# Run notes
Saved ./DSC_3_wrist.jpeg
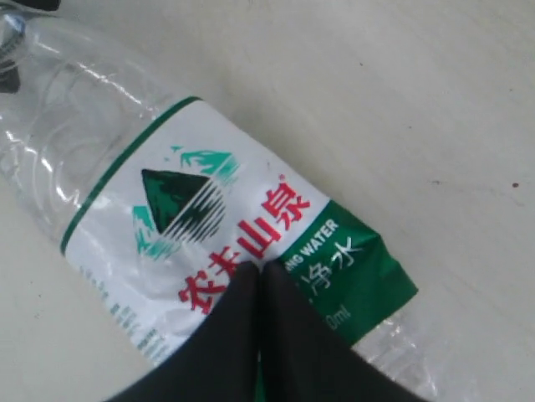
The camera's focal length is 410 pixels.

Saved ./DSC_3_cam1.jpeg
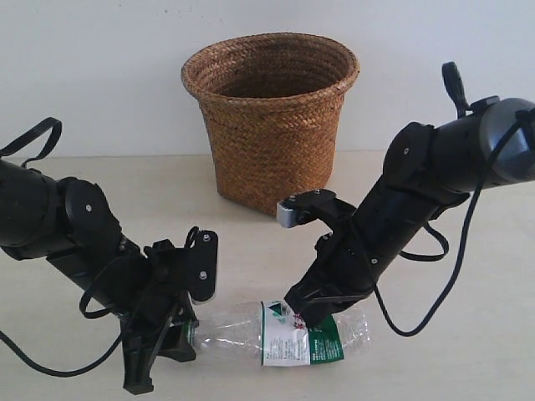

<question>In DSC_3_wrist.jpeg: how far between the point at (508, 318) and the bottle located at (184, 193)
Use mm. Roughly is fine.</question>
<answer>101</answer>
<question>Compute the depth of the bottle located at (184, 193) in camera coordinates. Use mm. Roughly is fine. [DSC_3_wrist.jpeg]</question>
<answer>119</answer>
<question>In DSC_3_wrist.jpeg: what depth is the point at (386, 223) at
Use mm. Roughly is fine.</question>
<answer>130</answer>
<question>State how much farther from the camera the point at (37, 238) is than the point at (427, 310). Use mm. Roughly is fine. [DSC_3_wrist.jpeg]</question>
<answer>46</answer>
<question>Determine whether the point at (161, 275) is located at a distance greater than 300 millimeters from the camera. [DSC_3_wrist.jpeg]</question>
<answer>No.</answer>
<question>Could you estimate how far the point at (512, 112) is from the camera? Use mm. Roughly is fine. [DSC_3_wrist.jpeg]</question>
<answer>117</answer>
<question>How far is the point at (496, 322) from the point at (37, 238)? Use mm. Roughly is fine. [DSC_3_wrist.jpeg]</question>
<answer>172</answer>
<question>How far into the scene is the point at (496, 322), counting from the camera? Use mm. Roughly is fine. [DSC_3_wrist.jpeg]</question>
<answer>123</answer>
